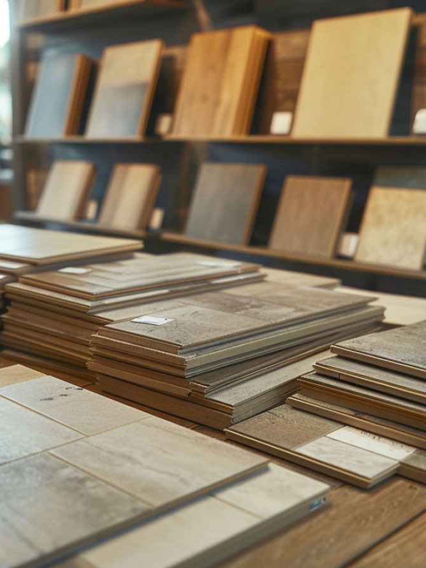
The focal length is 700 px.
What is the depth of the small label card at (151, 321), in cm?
145.0
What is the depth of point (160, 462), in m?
1.015
